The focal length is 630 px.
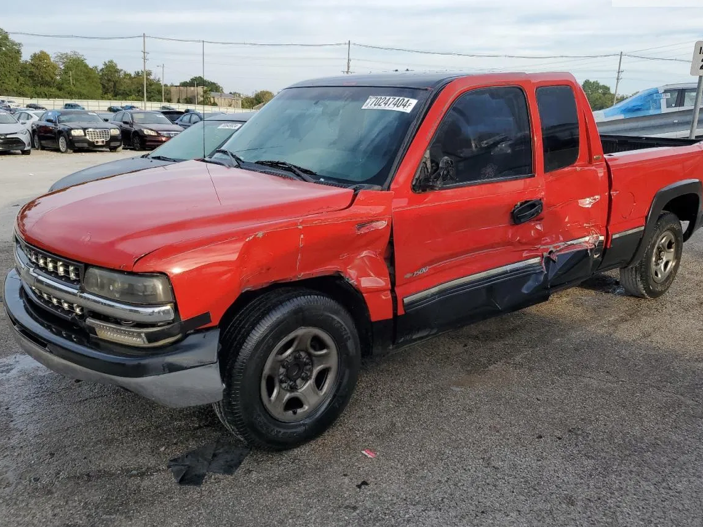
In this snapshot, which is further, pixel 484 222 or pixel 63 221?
pixel 484 222

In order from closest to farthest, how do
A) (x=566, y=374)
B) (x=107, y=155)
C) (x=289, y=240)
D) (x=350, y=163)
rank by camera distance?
(x=289, y=240), (x=350, y=163), (x=566, y=374), (x=107, y=155)

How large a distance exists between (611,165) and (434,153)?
188 centimetres

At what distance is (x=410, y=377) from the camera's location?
408 cm

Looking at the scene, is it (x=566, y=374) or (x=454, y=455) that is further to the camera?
(x=566, y=374)

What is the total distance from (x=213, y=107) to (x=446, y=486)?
2222 inches

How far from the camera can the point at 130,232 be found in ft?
9.10

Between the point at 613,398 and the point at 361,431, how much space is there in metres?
1.61

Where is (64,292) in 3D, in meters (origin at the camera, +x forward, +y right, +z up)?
(2.87, -1.29, -0.13)

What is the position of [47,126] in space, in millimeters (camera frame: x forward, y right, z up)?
(20800, -9869, 4434)

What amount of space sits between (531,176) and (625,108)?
13796 millimetres

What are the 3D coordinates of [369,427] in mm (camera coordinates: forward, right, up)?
(3448, 101, -897)

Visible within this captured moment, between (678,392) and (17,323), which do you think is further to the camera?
(678,392)

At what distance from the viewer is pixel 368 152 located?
139 inches

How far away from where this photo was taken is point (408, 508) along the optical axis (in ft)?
9.00

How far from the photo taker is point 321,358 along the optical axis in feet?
10.6

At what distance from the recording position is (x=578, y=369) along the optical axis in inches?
168

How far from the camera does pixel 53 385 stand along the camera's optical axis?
3891mm

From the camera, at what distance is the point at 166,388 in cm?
271

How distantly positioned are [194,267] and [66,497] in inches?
46.7

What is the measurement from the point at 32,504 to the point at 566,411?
9.16 ft

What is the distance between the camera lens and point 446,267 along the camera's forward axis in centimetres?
365

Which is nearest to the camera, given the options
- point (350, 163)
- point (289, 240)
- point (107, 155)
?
point (289, 240)
